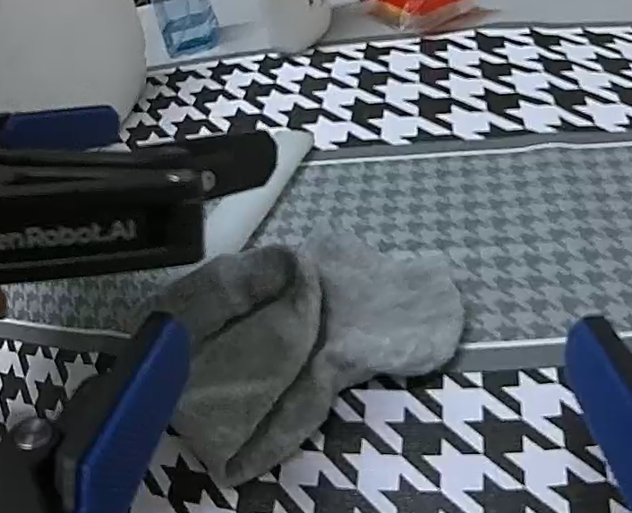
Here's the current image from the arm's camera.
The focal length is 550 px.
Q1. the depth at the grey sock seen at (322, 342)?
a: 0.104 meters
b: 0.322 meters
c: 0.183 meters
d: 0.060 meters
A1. c

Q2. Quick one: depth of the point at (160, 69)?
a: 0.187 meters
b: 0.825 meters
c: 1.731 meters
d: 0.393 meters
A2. d

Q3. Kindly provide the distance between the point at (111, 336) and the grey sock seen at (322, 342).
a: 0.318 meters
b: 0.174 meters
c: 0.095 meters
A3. c

